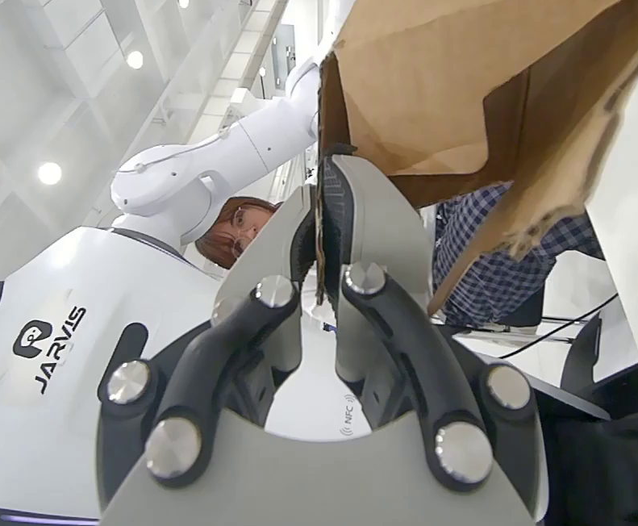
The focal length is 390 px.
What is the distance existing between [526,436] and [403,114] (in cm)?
8.1

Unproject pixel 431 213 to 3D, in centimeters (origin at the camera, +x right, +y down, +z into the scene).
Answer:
(26.3, -11.2, 88.8)

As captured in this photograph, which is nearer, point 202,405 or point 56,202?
point 202,405

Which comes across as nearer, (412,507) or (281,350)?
(412,507)

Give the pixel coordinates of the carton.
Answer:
[523,14]

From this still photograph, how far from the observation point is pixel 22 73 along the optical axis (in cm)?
353.1

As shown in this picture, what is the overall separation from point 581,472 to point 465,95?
785 mm

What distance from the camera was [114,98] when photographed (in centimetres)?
443.9

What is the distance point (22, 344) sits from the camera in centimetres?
34.6

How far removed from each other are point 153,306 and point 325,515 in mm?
371

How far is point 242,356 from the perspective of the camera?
3.06 inches

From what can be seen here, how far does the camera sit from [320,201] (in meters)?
0.119

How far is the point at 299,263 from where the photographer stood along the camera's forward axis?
0.347ft

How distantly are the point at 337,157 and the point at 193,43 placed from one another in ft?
21.218

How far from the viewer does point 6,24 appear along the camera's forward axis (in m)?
3.252

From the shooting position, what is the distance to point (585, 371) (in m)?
0.724

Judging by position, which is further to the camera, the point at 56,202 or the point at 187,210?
the point at 56,202

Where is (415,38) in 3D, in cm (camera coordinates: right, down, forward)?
(2.4, -5.4, 8.5)
